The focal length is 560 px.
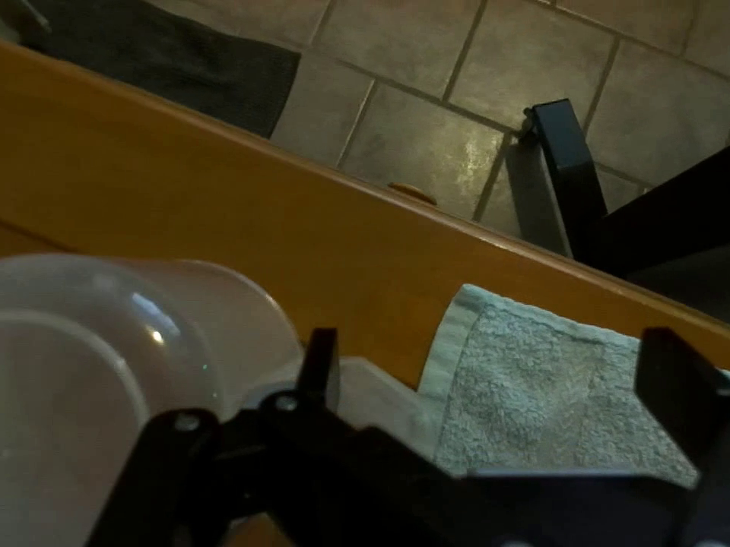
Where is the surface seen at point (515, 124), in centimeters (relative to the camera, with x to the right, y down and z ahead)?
(33.5, -32.9, 122.5)

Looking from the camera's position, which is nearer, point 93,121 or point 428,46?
point 93,121

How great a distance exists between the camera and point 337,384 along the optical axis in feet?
0.489

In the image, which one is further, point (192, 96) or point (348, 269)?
point (192, 96)

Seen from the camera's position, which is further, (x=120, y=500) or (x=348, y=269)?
(x=348, y=269)

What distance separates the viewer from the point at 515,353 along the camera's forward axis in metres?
0.266

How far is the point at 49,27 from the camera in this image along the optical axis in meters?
1.259

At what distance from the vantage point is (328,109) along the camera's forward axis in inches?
48.69

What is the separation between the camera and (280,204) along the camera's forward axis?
28.3 centimetres

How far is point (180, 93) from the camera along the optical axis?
1244 mm

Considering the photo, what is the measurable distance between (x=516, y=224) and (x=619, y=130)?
320 mm

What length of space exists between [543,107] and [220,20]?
74.0 centimetres

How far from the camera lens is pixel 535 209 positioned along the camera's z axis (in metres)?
1.193

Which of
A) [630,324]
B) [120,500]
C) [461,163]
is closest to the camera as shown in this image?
[120,500]

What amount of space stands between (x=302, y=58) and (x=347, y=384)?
1136 mm

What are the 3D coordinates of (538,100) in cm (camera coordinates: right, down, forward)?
(38.8, -38.6, 123.2)

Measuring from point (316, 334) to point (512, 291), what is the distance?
153 millimetres

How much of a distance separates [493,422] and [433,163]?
3.302 feet

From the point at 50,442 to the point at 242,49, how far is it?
125.7 centimetres

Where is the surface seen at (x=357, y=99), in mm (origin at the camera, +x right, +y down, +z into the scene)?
(-17, -385, 1239)

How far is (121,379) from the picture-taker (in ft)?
0.465

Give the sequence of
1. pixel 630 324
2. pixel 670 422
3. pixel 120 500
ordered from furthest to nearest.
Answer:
pixel 630 324, pixel 670 422, pixel 120 500

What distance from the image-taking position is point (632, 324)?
0.272 meters
